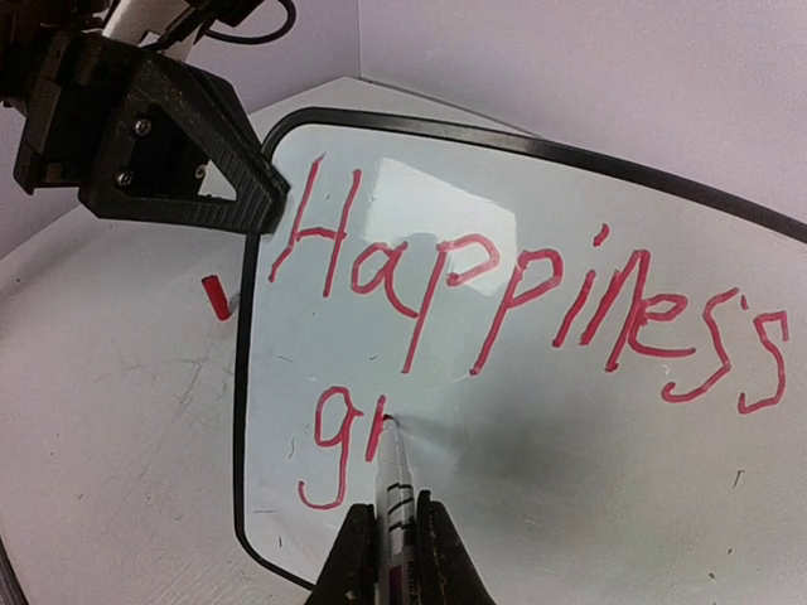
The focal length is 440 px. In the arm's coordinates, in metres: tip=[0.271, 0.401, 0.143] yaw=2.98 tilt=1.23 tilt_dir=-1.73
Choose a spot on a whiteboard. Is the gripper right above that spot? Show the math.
Whiteboard: at (573, 322)
Spot straight below the gripper: (400, 587)
Error right in the image ≈ 0.050 m
Error up in the image ≈ 0.050 m
Image right, in the arm's axes = (cos(yaw), sin(yaw)) = (cos(2.98), sin(2.98)) = (-0.987, 0.161)
Image up, in the arm's axes = (-sin(yaw), cos(yaw)) = (-0.161, -0.987)
Move = error right × image right + error up × image up = 0.050 × (-0.987, 0.161) + 0.050 × (-0.161, -0.987) = (-0.057, -0.041) m
New position = tip + move = (0.271, 0.401) + (-0.057, -0.041) = (0.214, 0.360) m
Length of the move = √((-0.057)² + (-0.041)²) = 0.070 m
Lined up (within 0.02 m)? 0.070 ≥ 0.02, so no
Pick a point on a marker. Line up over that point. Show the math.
Marker: at (399, 589)
Spot straight below the gripper: (400, 587)
Error right in the image ≈ -0.001 m
Error up in the image ≈ -0.019 m
Image right, in the arm's axes = (cos(yaw), sin(yaw)) = (cos(2.98), sin(2.98)) = (-0.987, 0.161)
Image up, in the arm's axes = (-sin(yaw), cos(yaw)) = (-0.161, -0.987)
Move = error right × image right + error up × image up = -0.001 × (-0.987, 0.161) + (-0.019) × (-0.161, -0.987) = (0.004, 0.019) m
New position = tip + move = (0.271, 0.401) + (0.004, 0.019) = (0.275, 0.420) m
Length of the move = √(0.004² + 0.019²) = 0.019 m
Lined up before moving (within 0.02 m)? 0.019 < 0.02, so yes
